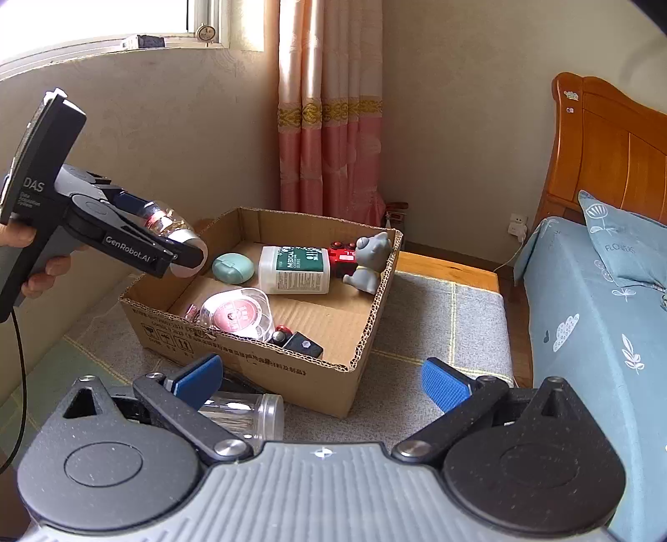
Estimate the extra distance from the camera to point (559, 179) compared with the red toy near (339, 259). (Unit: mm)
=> Roughly 474 mm
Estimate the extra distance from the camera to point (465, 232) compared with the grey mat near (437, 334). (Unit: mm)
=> Roughly 993 mm
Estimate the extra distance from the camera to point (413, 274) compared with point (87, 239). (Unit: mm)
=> Roughly 294 mm
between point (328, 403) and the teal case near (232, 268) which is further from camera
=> The teal case near (232, 268)
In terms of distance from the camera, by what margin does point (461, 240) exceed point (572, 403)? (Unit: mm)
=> Roughly 1310 mm
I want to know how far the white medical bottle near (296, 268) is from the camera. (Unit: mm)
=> Roughly 356 mm
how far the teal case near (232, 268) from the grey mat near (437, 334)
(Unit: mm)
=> Roughly 267 mm
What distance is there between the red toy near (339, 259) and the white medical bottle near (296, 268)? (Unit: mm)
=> Roughly 70 mm
